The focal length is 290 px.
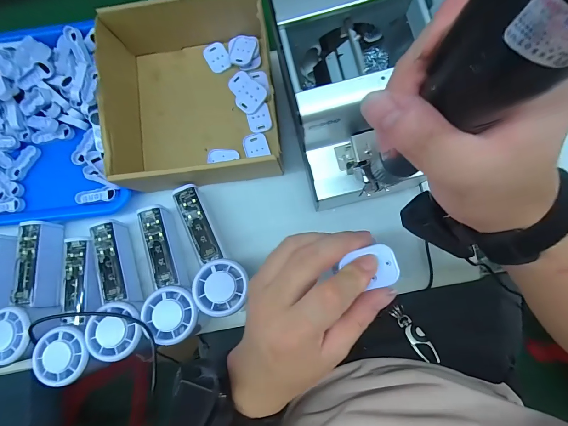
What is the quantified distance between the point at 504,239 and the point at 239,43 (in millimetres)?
365

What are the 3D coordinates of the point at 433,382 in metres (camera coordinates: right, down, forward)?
(0.152, 0.172, 0.286)

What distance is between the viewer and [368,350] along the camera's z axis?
0.368 metres

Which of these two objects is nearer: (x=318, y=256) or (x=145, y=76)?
(x=318, y=256)

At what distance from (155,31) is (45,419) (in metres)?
0.767

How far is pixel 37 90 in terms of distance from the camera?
1.233 feet

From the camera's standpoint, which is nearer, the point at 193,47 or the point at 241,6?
the point at 241,6

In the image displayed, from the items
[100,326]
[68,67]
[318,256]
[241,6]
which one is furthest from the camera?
[68,67]

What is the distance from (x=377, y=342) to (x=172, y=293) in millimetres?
262

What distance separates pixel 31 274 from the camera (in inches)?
13.48

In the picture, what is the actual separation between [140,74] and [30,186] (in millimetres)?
212

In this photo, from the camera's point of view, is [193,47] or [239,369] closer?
[239,369]

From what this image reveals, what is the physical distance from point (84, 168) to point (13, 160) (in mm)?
103

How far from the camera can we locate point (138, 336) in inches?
11.95

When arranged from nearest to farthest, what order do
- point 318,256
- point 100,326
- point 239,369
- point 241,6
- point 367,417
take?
point 318,256
point 239,369
point 367,417
point 100,326
point 241,6

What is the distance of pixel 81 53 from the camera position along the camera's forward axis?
1.311 feet

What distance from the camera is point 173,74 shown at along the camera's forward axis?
40.2 centimetres

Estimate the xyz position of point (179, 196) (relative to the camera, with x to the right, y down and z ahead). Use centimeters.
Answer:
(-12.0, -1.8, 34.7)

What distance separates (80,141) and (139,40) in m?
0.149

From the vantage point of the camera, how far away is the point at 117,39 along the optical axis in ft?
1.224

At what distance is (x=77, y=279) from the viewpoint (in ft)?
1.114

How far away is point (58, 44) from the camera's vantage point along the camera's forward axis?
1.287ft

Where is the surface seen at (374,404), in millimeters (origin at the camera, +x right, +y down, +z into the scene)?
(91, 191, 283)
